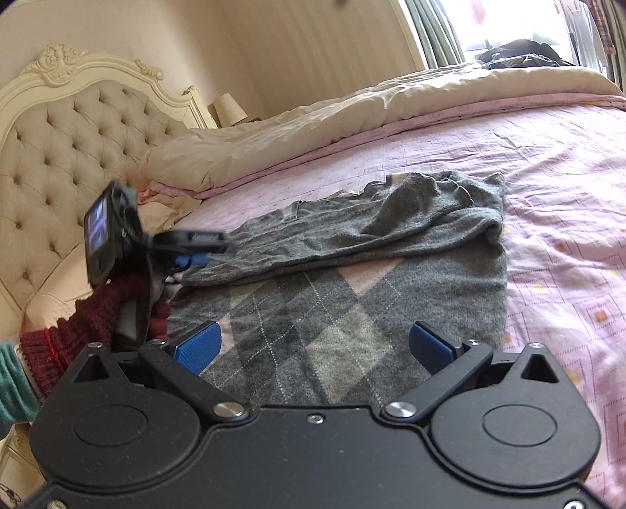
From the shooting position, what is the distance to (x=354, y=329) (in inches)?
8.62

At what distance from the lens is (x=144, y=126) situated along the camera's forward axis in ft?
3.756

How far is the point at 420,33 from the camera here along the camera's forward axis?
1565mm

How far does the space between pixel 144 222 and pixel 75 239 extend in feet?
1.226

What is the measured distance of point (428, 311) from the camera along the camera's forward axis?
7.90 inches

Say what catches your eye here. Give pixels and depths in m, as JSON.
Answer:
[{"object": "sweater", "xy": [352, 282], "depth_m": 0.261}, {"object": "bed", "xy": [548, 165], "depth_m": 0.287}]

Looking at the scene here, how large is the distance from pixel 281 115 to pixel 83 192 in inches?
36.33

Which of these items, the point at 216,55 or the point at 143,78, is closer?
the point at 143,78

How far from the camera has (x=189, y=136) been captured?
3.374ft

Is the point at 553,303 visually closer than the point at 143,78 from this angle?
Yes

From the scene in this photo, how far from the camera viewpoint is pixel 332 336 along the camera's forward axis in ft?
0.723

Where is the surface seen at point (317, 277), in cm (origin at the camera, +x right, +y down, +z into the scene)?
(0.1, 2.1, 28.6)

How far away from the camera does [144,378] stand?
0.076 m

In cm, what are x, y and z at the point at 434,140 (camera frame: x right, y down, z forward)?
(24.0, -23.5, 52.8)

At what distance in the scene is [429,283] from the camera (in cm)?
21.9

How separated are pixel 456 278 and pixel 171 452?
0.218 metres

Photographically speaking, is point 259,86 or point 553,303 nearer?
point 553,303

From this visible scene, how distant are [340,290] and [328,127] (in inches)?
22.94
